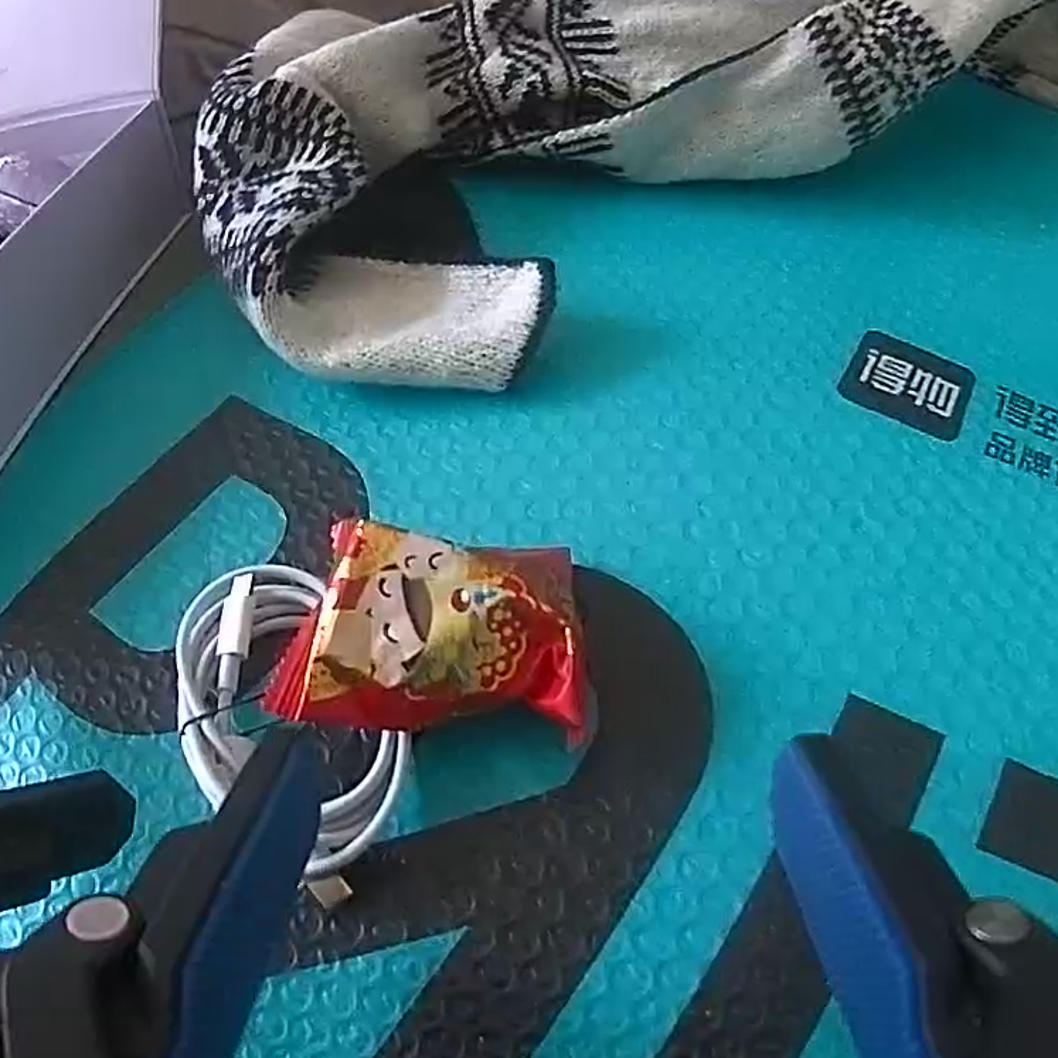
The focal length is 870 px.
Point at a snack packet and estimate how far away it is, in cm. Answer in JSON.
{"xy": [427, 630], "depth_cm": 17.2}
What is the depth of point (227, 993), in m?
0.076
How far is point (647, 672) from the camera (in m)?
0.196
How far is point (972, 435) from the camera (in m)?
0.236
